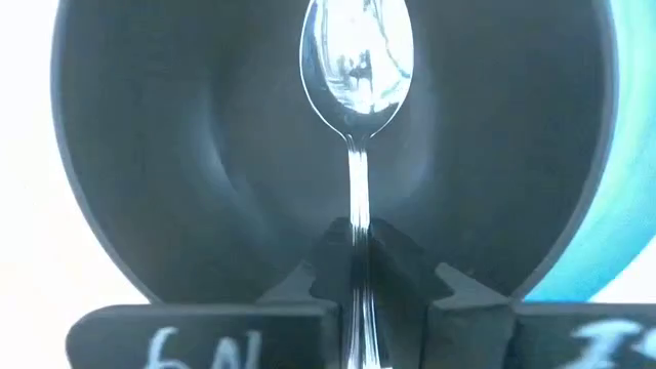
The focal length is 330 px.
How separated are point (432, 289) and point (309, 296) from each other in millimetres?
24

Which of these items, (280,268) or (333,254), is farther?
(280,268)

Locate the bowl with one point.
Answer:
[155, 134]

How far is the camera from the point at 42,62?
0.603ft

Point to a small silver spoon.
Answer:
[358, 62]

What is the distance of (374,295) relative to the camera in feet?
0.310

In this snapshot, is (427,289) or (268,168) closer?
(427,289)

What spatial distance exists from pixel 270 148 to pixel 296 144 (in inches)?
0.45

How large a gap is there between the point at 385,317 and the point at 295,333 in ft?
0.183

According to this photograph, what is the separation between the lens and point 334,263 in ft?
0.249

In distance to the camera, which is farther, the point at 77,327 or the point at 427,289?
the point at 427,289

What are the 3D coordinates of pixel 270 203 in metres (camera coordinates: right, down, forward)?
(-0.024, 0.007, 0.140)

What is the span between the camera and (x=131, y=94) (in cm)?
11.4

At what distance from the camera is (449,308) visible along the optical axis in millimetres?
56

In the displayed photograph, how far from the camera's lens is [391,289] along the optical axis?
3.12 inches

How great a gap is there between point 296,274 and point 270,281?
0.190 ft

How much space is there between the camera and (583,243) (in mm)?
145

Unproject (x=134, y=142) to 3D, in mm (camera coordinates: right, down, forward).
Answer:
(-68, -15, 116)

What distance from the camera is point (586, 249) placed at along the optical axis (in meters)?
0.146
